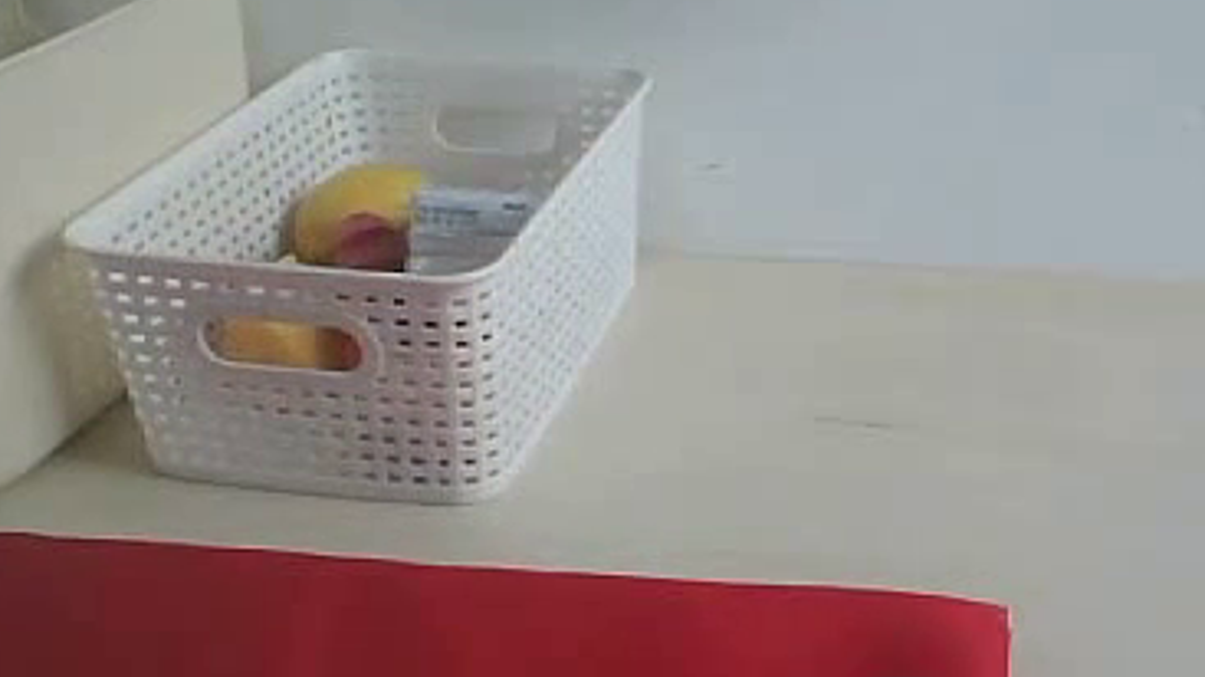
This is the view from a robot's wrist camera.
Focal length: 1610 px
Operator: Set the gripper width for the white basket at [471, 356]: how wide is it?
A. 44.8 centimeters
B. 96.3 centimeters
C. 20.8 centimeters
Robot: C.
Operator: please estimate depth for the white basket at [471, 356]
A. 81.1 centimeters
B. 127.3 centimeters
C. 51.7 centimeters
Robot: C.
